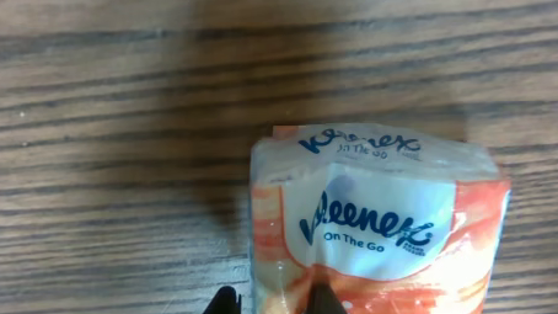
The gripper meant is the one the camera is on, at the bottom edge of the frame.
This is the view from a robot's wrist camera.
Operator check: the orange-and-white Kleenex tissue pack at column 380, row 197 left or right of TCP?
Right.
